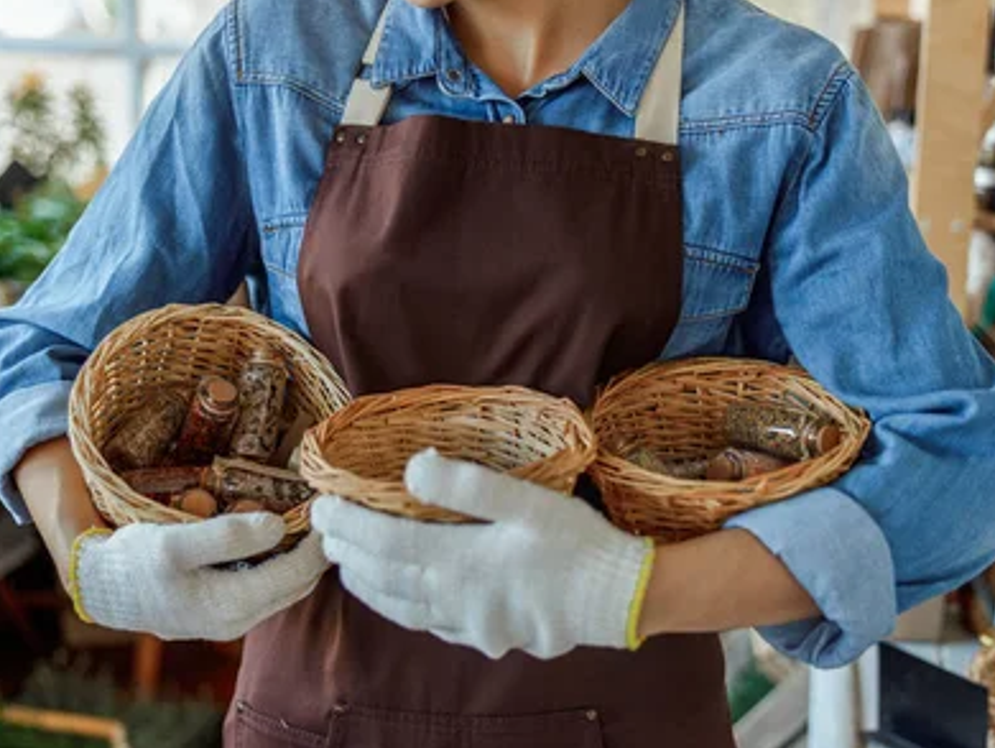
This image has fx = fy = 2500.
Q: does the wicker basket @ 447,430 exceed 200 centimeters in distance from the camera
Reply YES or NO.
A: NO.
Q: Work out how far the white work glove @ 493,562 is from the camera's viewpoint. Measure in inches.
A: Somewhere near 58.1 inches.
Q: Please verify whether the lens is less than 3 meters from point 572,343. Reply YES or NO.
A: YES.
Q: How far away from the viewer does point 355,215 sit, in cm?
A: It's 161.4 centimeters away.
